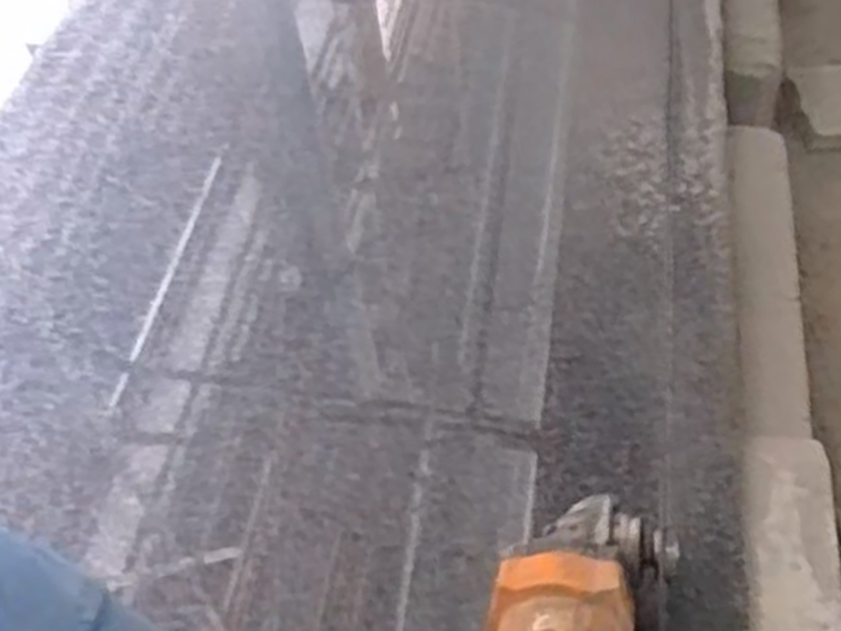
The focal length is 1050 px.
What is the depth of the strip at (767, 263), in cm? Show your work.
Edges: (754, 127), (779, 436)
Physical span ≈ 24.7 cm
Span in pixels = sqrt((779 - 754)^2 + (436 - 127)^2) = 310 px
Depth = focal length * physical span / span in pixels = 1050 * 24.7 / 310 = 83.7 cm
